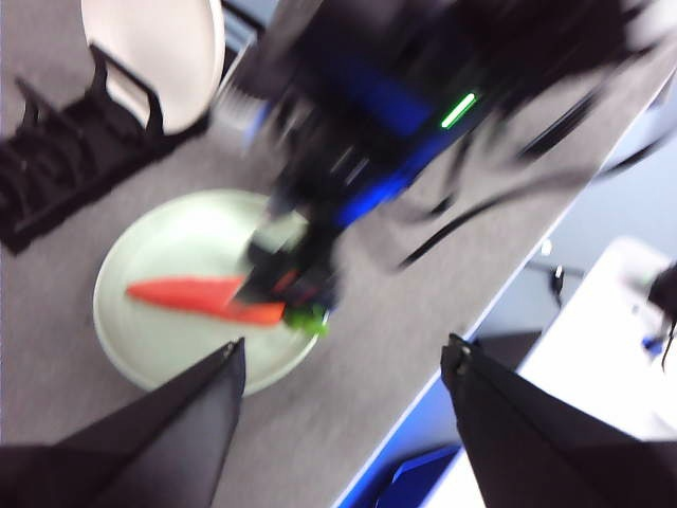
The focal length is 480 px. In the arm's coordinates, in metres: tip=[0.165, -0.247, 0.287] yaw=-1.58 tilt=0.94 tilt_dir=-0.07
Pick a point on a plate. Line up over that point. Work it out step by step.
Plate: at (176, 255)
Going straight down, the gripper lands at: (318, 491)
Gap right in the image ≈ -0.136 m
Gap up in the image ≈ 0.194 m
Image right, in the arm's axes = (cos(yaw), sin(yaw)) = (cos(-1.58), sin(-1.58)) = (-0.009, -1.000)
Image up, in the arm's axes = (-sin(yaw), cos(yaw)) = (1.000, -0.009)
Move = gap right × image right + gap up × image up = -0.136 × (-0.009, -1.000) + 0.194 × (1.000, -0.009) = (0.195, 0.134) m
Goal = tip + move = (0.165, -0.247) + (0.195, 0.134) = (0.360, -0.113) m
Length of the move = √(0.195² + 0.134²) = 0.237 m
Lined up already (within 0.02 m)? 0.237 ≥ 0.02, so no
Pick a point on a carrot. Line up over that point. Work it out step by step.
Carrot: at (185, 297)
Going straight down, the gripper lands at: (318, 491)
Gap right in the image ≈ -0.116 m
Gap up in the image ≈ 0.143 m
Image right, in the arm's axes = (cos(yaw), sin(yaw)) = (cos(-1.58), sin(-1.58)) = (-0.009, -1.000)
Image up, in the arm's axes = (-sin(yaw), cos(yaw)) = (1.000, -0.009)
Move = gap right × image right + gap up × image up = -0.116 × (-0.009, -1.000) + 0.143 × (1.000, -0.009) = (0.144, 0.115) m
Goal = tip + move = (0.165, -0.247) + (0.144, 0.115) = (0.309, -0.132) m
Length of the move = √(0.144² + 0.115²) = 0.184 m
Lined up already (within 0.02 m)? 0.184 ≥ 0.02, so no
